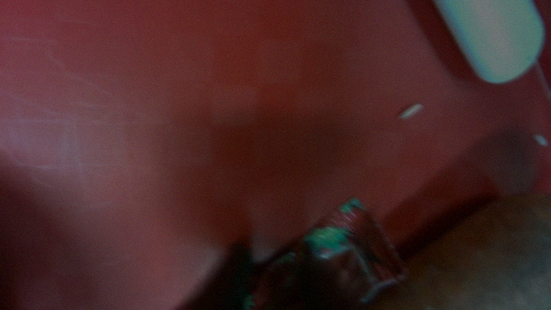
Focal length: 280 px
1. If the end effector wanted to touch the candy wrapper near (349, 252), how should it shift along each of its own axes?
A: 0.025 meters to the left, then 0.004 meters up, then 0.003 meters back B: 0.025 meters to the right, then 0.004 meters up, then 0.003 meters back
B
